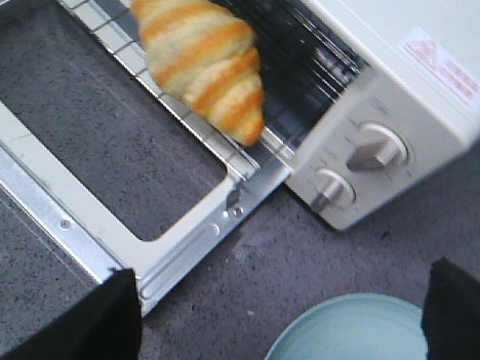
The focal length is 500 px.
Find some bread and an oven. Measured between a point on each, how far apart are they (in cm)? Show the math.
Bread: pixel (202, 54), depth ≈ 33.1 cm
Oven: pixel (399, 39), depth ≈ 27.3 cm
Offset across the image ≈ 11.7 cm
Depth offset = 33.1 - 27.3 = 5.8 cm
Distance = √(offset across the image² + depth offset²) = √(11.7² + 5.8²) = 13.1 cm
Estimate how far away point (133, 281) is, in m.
0.106
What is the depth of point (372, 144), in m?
0.300
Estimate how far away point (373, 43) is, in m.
0.267
